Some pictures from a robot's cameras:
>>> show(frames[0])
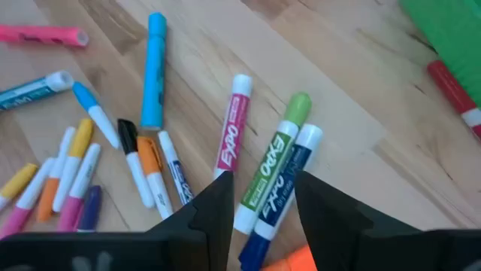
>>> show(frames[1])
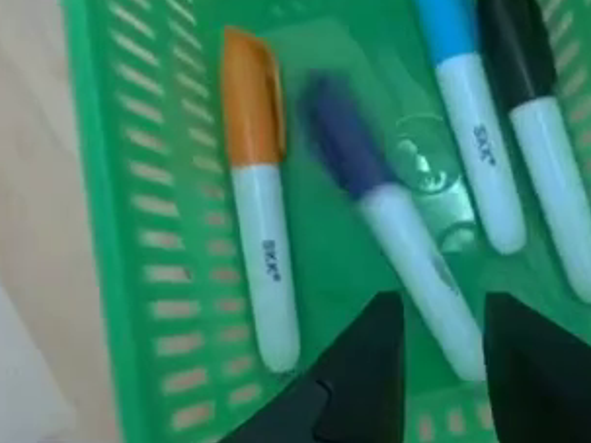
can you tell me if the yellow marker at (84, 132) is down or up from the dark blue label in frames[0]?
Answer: up
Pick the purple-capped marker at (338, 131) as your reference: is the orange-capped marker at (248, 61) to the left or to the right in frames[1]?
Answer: left
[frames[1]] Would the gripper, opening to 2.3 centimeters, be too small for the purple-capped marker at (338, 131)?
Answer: No
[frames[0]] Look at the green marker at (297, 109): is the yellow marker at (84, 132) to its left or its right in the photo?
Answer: left
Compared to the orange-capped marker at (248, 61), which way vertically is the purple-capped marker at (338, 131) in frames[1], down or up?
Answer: down
